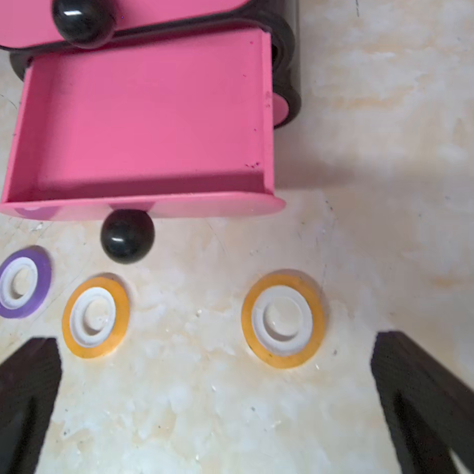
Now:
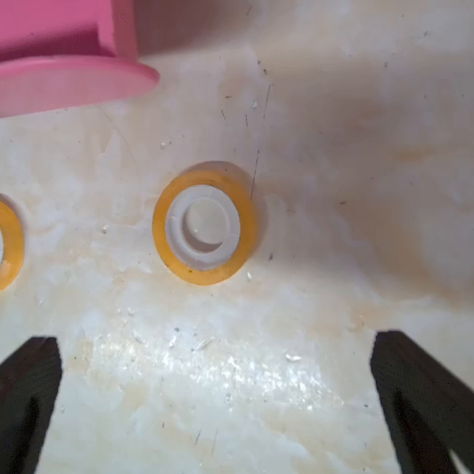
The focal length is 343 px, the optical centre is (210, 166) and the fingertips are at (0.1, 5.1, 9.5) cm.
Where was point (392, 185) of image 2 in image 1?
[430, 304]
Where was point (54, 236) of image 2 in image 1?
[155, 314]
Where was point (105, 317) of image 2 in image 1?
[190, 391]
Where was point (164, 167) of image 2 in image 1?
[251, 269]
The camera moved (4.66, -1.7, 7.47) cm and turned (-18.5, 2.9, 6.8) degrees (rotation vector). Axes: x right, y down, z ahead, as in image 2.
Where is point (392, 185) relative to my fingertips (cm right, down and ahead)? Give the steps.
Same point in image 1: (430, 304)
Lens distortion: small, but non-square pixels can throw off triangulation
Estimated depth: about 16.3 cm
Right of the camera = (x - centre x) * depth / focal length = (392 - 210) * 16.3 / 343 = 8.6 cm
Down from the camera = (y - centre y) * depth / focal length = (185 - 166) * 16.3 / 343 = 0.9 cm
From the fingertips = (right, down, depth) - fingertips = (8.6, 0.9, 16.3) - (0.1, 5.1, 9.5) = (8.5, -4.2, 6.8) cm
Would the fingertips close on that exact spot? no
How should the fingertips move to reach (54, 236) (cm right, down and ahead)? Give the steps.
Same point in image 1: (155, 314)
Lens distortion: small
Without the rotation = (155, 314) rotated by (18.5, -2.9, -6.8) degrees = (153, 202)
Disparity in x = 153 - 54 = 99 px
Pixels from centre = 153 - 210 = -57 px
Depth = (focal length * move right - pixels from centre * move ahead) / disparity = (343 * 4.66 - (-57) * 7.47) / 99 = (1598.38 - (-425.79)) / 99 = 2024.17 / 99 = 20.4 cm
Right of the camera: about -9.4 cm
Down from the camera: about 3.9 cm
From the fingertips = (right, down, depth) - fingertips = (-9.4, 3.9, 20.4) - (0.1, 5.1, 9.5) = (-9.5, -1.2, 10.9) cm
Would the fingertips close on that exact spot? no
